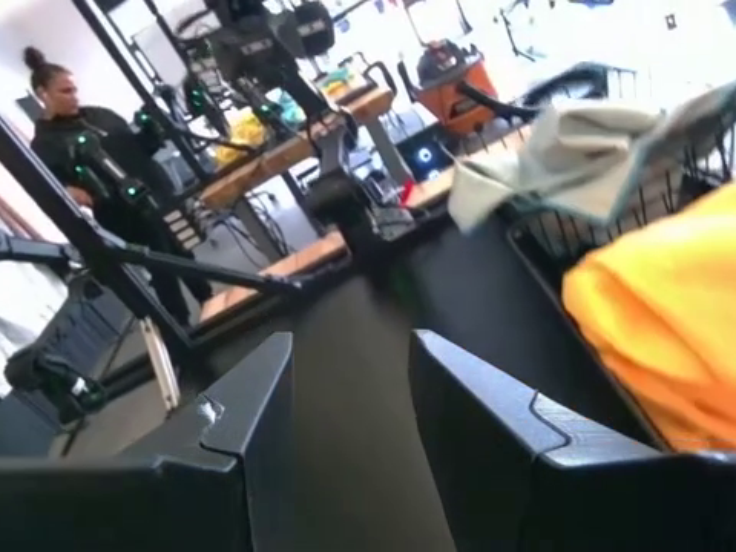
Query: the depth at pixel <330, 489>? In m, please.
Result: approximately 0.536 metres
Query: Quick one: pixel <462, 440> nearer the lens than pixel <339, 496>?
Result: yep
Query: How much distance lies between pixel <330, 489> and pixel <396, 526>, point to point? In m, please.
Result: approximately 0.097 metres
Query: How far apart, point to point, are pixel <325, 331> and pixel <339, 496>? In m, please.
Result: approximately 0.335 metres
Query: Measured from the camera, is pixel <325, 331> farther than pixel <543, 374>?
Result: yep
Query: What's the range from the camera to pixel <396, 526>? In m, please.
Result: approximately 0.466 metres
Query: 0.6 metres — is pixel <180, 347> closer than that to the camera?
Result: nope
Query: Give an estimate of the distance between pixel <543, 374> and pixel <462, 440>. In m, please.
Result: approximately 0.498 metres
